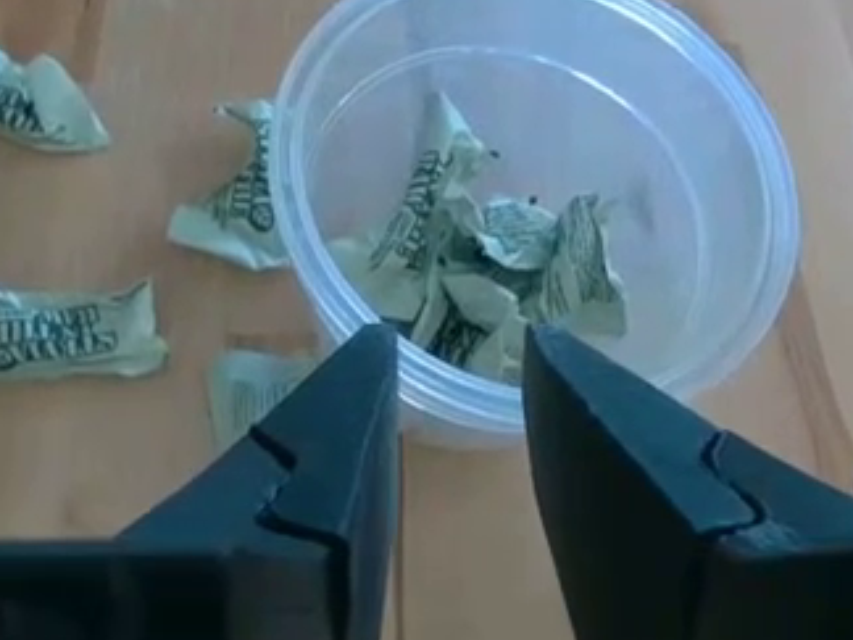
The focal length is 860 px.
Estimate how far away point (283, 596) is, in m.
0.05
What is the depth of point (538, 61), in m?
0.21
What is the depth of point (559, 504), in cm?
9.0
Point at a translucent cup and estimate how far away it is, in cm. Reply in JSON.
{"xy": [680, 146], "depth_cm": 19.9}
